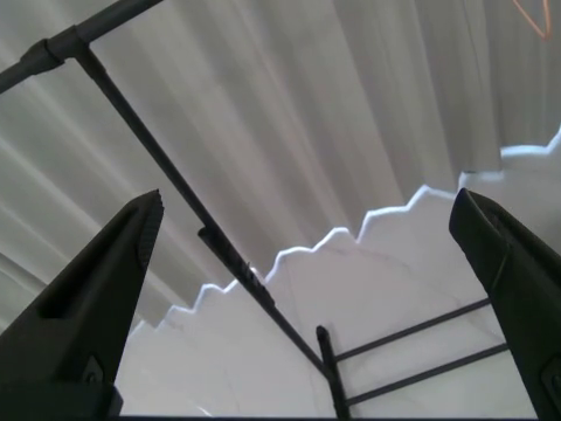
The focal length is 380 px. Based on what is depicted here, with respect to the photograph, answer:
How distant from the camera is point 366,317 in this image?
1.281 meters

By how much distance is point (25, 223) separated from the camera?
1259mm

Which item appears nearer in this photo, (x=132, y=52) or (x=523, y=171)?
(x=132, y=52)

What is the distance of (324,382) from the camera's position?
3.859 ft

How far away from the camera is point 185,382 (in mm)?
1384

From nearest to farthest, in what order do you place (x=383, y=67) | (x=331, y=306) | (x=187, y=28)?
(x=187, y=28) → (x=383, y=67) → (x=331, y=306)

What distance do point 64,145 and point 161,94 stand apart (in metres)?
0.350

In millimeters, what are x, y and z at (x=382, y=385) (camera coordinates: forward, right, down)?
(1104, 297, 511)

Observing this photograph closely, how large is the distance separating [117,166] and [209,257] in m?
0.517

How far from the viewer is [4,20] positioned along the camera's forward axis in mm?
946

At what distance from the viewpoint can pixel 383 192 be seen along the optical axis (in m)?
1.493

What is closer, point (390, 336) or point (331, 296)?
point (390, 336)

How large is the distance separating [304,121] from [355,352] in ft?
2.505

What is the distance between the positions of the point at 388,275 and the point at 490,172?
0.575 metres

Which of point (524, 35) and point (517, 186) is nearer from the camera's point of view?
point (524, 35)

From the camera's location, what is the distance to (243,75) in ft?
3.743

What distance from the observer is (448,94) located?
4.164ft

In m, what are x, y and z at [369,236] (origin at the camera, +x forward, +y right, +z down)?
(1.512, 0.352, 0.106)

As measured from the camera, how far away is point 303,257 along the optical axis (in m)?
1.578

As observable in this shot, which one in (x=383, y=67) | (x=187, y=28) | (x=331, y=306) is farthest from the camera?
(x=331, y=306)

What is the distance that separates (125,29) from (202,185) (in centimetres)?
53.1

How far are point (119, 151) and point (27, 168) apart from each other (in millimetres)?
284

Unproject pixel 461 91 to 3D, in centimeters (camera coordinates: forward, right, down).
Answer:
(127.1, 60.1, -39.6)
